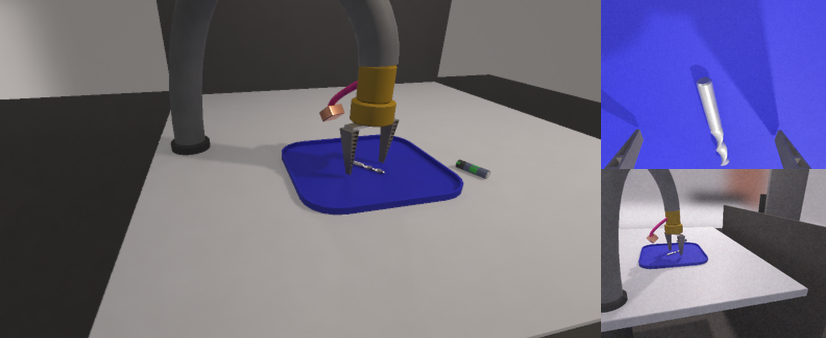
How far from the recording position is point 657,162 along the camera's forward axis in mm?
157

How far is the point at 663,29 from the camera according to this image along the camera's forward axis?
8.5 cm

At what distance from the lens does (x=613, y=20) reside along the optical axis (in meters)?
0.083

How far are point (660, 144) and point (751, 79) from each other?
0.096m

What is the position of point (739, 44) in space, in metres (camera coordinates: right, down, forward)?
(0.014, -0.021, 0.088)

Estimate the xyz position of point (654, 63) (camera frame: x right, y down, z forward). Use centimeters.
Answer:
(-3.4, -1.2, 9.6)

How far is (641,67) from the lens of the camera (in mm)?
97

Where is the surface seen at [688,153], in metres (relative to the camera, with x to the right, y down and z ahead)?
(-0.023, 0.063, 0.147)

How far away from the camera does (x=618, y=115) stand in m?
0.121

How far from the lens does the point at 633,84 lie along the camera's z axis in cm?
10.4

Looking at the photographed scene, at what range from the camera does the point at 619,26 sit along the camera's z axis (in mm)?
84

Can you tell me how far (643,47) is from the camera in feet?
0.296

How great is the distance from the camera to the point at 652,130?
13.0 centimetres
